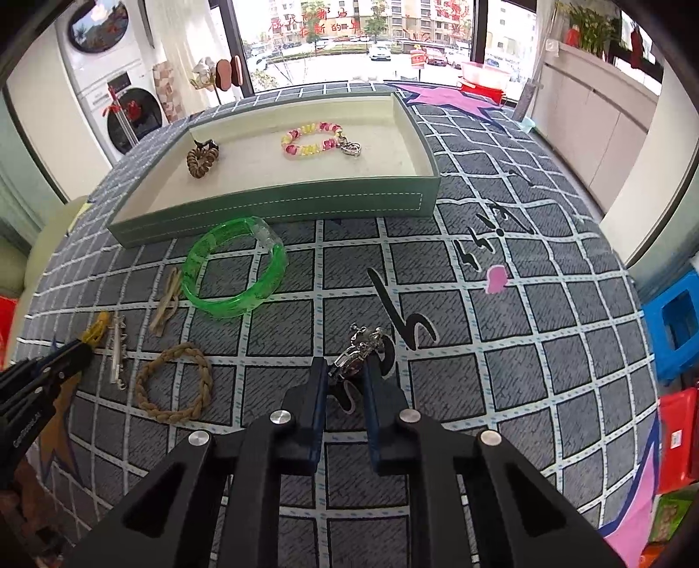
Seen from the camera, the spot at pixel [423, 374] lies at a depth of 12.8cm.
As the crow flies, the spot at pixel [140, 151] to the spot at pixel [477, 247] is 60.3cm.
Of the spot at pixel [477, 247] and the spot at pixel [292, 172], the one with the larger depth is the spot at pixel [292, 172].
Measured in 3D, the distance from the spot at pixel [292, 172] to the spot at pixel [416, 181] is 12.0cm.
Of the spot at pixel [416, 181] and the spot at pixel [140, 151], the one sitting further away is the spot at pixel [140, 151].
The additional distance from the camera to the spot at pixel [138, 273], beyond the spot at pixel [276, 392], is 5.4cm.
